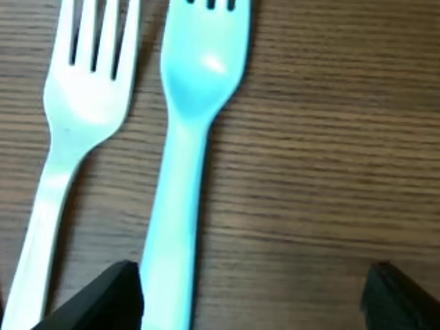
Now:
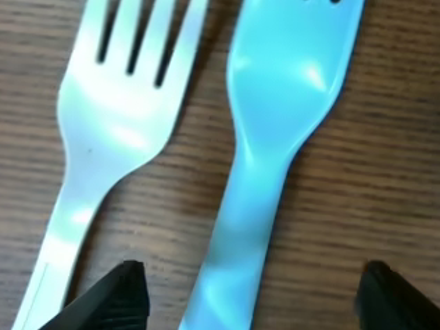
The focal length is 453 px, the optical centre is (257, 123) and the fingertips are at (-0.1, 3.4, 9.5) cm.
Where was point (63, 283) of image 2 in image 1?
[51, 234]
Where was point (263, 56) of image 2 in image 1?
[184, 54]
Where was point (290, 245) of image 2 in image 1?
[221, 198]
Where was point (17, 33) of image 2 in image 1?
[15, 48]
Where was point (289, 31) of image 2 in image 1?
[201, 33]
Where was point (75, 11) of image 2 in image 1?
[54, 30]
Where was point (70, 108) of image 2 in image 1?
[52, 100]
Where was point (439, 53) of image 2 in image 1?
[316, 42]
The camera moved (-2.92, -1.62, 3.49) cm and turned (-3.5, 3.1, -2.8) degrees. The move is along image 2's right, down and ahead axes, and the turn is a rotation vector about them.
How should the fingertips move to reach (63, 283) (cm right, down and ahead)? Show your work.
Match in image 1: (51, 234)
Lens distortion: small
Corrected for the turn = (51, 234) rotated by (3.5, -3.1, 2.8) degrees = (19, 197)
Shift in y = 197 - 283 = -86 px
Pixels from centre = 197 - 123 = 74 px
Depth = (focal length * move down - pixels from centre * move ahead) / shift = (453 * (-1.62) - 74 * 3.49) / (-86) = (-733.86 - 258.26) / (-86) = -992.12 / (-86) = 11.5 cm
Right of the camera = (x - centre x) * depth / focal length = (63 - 257) * 11.5 / 453 = -4.9 cm
Down from the camera = (y - centre y) * depth / focal length = (283 - 123) * 11.5 / 453 = 4.1 cm
From the fingertips = (right, down, depth) - fingertips = (-4.9, 4.1, 11.5) - (-0.1, 3.4, 9.5) = (-4.8, 0.7, 2.0) cm
Would closing now pinch that exact spot? maybe
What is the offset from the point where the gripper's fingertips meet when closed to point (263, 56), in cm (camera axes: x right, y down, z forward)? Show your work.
Match in image 1: (184, 54)
Lens distortion: small
Corrected for the turn = (184, 54) rotated by (3.5, -3.1, 2.8) degrees = (162, 20)
Shift in x = 162 - 263 = -101 px
Pixels from centre = 162 - 257 = -95 px
Depth = (focal length * move right - pixels from centre * move ahead) / shift = (453 * (-2.92) - (-95) * 3.49) / (-101) = (-1322.76 - (-331.55)) / (-101) = -991.21 / (-101) = 9.8 cm
Right of the camera = (x - centre x) * depth / focal length = (263 - 257) * 9.8 / 453 = 0.1 cm
Down from the camera = (y - centre y) * depth / focal length = (56 - 123) * 9.8 / 453 = -1.4 cm
From the fingertips = (right, down, depth) - fingertips = (0.1, -1.4, 9.8) - (-0.1, 3.4, 9.5) = (0.2, -4.8, 0.3) cm
Would closing now pinch that exact spot? no
